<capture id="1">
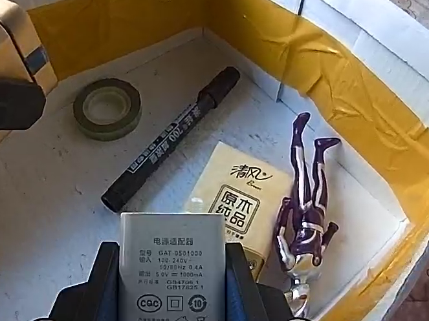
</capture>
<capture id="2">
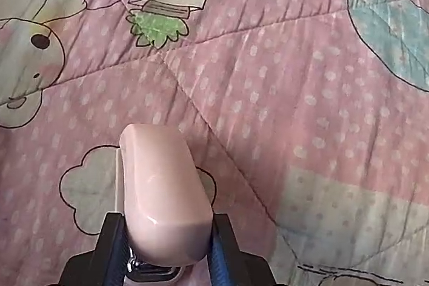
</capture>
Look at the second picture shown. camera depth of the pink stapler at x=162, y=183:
11.6 cm
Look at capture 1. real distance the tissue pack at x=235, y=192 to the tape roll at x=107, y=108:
12.2 cm
